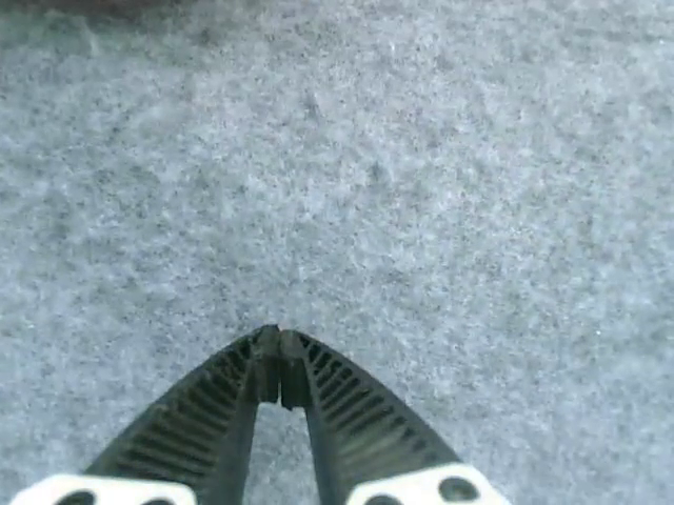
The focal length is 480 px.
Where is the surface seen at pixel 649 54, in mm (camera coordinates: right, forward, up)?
(96, 143, 57)

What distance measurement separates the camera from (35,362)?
131mm

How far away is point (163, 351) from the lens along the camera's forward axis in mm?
132

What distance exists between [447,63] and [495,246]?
0.184 ft

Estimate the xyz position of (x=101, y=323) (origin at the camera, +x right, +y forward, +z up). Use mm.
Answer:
(-63, 133, -22)

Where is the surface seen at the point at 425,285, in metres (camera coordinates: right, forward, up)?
(0.027, 0.134, -0.012)

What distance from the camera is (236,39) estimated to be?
0.144 m

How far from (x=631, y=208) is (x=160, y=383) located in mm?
140

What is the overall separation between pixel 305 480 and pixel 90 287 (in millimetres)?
79

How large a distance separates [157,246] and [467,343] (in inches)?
3.58

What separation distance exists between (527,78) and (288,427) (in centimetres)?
12.1

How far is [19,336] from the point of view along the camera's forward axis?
0.434 ft

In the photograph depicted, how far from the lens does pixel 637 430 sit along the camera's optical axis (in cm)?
12.8

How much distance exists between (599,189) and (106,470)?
13.8cm

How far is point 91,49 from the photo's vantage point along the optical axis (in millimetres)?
147

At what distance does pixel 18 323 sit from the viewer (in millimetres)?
134

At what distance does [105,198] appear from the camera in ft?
0.451

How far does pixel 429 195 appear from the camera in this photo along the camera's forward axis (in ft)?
0.453
